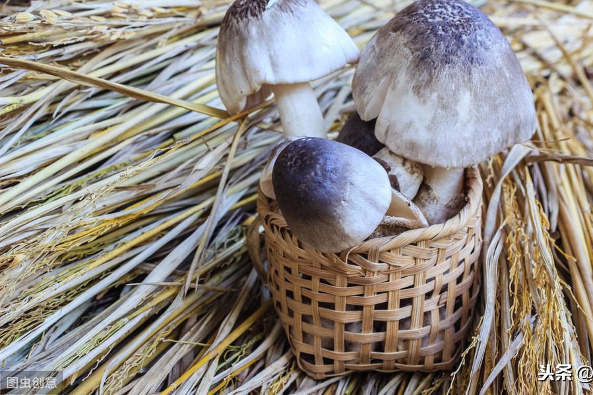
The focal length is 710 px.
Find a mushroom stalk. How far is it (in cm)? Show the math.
Pixel: (440, 193)
Edges: (431, 223), (450, 167)
Size in pixels = √((450 − 431)² + (223 − 167)²) = 59 px
Actual size ≈ 2.9 cm
Depth = focal length × actual size ÷ size in pixels = 710 × 2.9 ÷ 59 = 34.9 cm
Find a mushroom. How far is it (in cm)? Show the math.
Pixel: (443, 95)
Edges: (425, 0), (462, 202)
Size in pixels = √((462 − 425)² + (202 − 0)²) = 205 px
Actual size ≈ 9.2 cm
Depth = focal length × actual size ÷ size in pixels = 710 × 9.2 ÷ 205 = 31.9 cm
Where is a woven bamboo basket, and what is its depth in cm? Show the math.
Pixel: (377, 293)
Edges: (276, 307), (476, 281)
Size in pixels = √((476 − 276)² + (307 − 281)²) = 202 px
Actual size ≈ 9.6 cm
Depth = focal length × actual size ÷ size in pixels = 710 × 9.6 ÷ 202 = 33.7 cm
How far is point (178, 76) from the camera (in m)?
0.43
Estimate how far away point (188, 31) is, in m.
0.44
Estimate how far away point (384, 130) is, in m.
0.32
